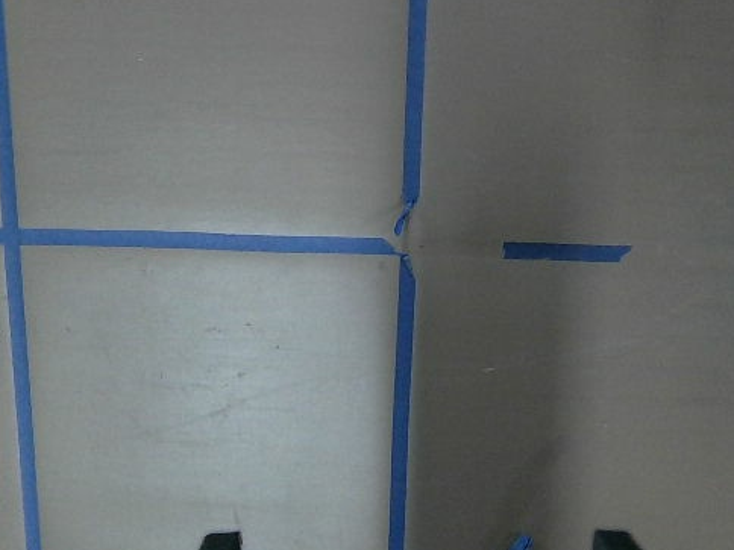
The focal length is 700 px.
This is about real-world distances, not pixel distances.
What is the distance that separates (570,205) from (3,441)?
0.387m

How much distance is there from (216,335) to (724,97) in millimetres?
327

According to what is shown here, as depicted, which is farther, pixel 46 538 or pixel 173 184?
pixel 46 538

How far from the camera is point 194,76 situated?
0.407 m

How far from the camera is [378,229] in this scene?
1.370ft

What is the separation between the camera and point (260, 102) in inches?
16.06

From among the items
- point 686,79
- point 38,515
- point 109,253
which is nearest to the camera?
point 686,79

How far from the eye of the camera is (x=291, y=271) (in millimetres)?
425

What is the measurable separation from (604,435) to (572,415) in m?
0.024

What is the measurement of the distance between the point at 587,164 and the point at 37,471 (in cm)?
39.6

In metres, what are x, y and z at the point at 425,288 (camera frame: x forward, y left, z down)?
(0.423, -0.035, 0.008)

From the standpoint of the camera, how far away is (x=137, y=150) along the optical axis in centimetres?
41.6

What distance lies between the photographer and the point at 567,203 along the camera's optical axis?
41.0 cm

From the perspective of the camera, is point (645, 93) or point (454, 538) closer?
point (645, 93)

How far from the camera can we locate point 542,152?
0.406m

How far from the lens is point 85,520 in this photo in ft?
1.510

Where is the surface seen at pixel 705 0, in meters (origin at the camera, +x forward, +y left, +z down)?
(0.388, -0.186, -0.151)

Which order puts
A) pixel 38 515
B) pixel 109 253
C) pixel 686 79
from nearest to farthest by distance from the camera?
pixel 686 79, pixel 109 253, pixel 38 515

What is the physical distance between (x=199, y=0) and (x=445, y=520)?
1.145 ft

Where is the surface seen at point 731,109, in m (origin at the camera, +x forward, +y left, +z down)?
(0.397, -0.206, -0.093)

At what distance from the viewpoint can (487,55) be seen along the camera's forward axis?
1.305 feet
